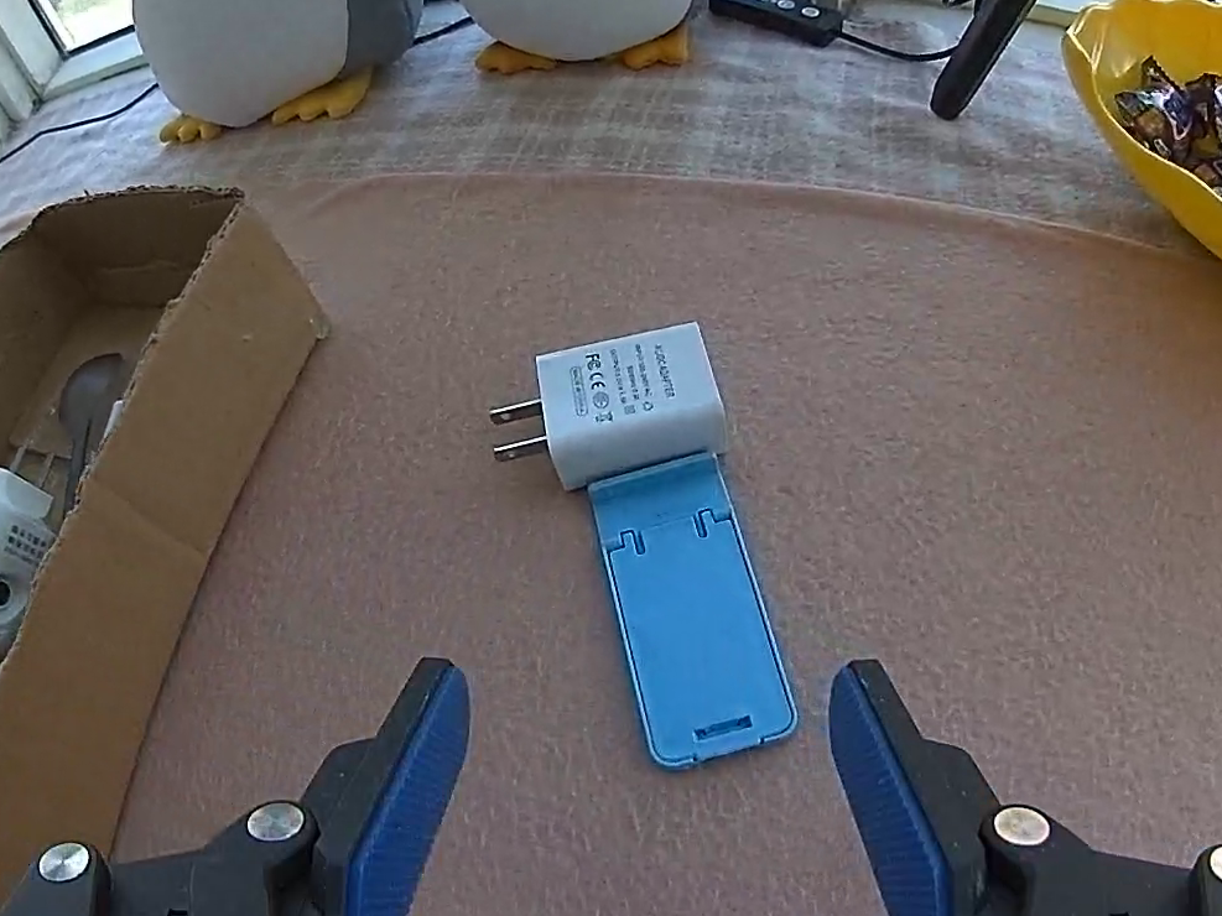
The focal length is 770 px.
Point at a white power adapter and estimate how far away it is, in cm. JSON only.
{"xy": [639, 401], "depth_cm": 19.7}
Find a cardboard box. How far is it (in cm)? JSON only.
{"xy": [171, 277], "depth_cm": 26.0}
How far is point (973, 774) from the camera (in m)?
0.09
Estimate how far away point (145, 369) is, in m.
0.17
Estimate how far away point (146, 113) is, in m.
0.40
